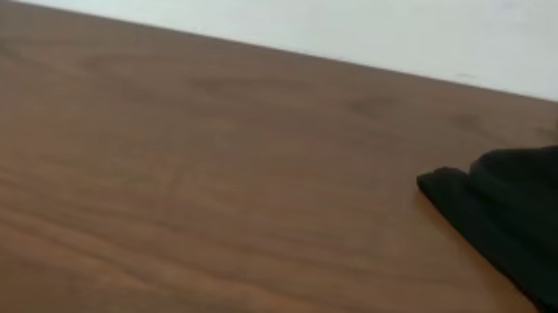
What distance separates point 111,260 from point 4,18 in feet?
1.214

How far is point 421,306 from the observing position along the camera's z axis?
13.75 inches

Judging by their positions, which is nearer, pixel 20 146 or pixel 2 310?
pixel 2 310

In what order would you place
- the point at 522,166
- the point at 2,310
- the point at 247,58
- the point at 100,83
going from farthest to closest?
1. the point at 247,58
2. the point at 100,83
3. the point at 522,166
4. the point at 2,310

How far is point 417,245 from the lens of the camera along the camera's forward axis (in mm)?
392

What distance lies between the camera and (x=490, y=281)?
0.374 metres

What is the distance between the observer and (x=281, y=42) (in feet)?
2.029

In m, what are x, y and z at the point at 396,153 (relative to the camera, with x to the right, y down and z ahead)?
(0.090, -0.003, 0.483)

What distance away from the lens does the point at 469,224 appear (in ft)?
1.342

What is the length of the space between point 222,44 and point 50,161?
9.91 inches

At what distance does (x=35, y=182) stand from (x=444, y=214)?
10.57 inches

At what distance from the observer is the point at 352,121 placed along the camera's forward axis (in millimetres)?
516

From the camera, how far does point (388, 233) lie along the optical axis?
0.400 metres

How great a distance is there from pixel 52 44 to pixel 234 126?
0.686 feet

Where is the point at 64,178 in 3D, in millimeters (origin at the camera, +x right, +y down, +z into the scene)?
(-141, 14, 402)

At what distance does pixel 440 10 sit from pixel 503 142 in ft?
0.458

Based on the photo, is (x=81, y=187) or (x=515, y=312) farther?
(x=81, y=187)

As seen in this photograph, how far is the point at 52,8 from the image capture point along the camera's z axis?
636 millimetres

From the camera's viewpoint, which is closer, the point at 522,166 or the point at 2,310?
the point at 2,310

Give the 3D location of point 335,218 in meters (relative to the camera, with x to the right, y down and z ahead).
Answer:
(0.036, 0.040, 0.405)

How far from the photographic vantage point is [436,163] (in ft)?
1.565

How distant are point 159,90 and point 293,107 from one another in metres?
0.113

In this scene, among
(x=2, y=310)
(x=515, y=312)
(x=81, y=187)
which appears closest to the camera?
(x=2, y=310)
